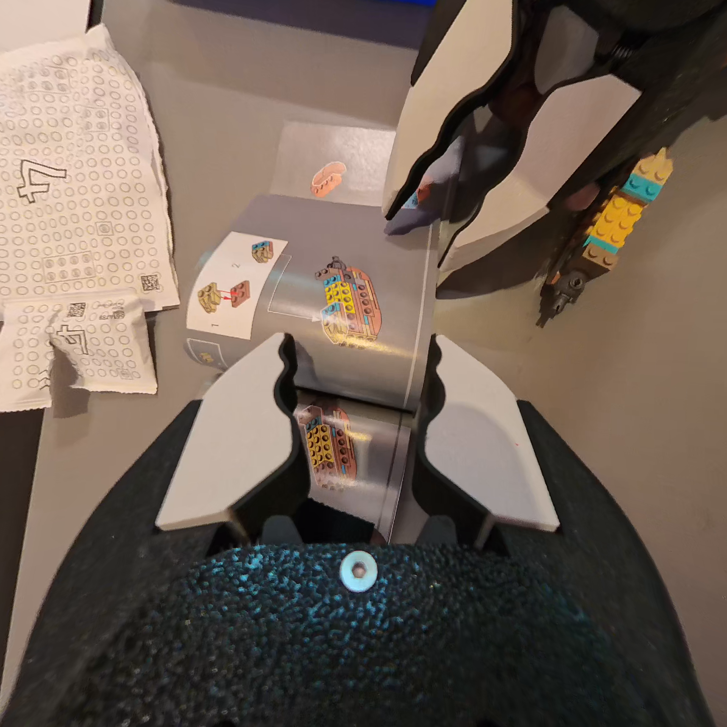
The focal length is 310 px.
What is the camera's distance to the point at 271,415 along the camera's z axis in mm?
83

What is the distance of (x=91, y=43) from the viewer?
0.212m

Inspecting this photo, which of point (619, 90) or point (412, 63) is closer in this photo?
point (619, 90)

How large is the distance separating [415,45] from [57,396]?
362mm

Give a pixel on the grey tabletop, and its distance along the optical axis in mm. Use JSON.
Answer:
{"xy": [590, 432], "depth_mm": 186}

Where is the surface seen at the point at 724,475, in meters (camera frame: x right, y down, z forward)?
(0.209, 0.065, 0.177)

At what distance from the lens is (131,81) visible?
221mm

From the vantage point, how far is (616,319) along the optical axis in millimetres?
187

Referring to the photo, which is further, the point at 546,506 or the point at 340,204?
the point at 340,204

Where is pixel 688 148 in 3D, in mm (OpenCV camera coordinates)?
(197, -130, 185)

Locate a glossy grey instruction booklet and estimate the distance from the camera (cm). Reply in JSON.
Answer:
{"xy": [346, 275], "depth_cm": 15.9}

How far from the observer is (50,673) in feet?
0.137

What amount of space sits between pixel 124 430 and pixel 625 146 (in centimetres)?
32.1

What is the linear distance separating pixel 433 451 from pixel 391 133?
22.2 centimetres

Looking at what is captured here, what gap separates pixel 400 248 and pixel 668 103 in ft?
0.363

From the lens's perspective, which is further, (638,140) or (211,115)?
(211,115)

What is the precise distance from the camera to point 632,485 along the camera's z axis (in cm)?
18.2

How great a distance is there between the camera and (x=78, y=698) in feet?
0.122

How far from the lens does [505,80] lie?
0.420 ft
